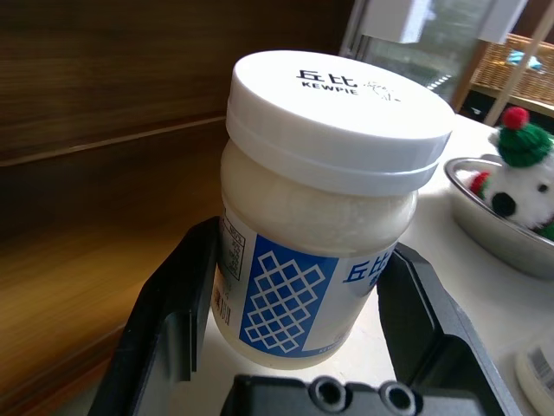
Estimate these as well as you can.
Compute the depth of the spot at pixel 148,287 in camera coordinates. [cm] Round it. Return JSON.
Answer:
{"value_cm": 8}
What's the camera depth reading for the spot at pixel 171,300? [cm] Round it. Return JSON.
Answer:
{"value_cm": 7}
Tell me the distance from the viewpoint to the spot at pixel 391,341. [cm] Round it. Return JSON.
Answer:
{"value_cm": 9}
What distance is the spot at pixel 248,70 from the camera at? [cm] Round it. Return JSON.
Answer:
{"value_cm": 7}
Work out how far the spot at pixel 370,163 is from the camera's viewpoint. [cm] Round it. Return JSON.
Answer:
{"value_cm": 6}
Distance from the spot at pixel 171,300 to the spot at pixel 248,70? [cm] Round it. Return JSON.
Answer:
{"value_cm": 5}
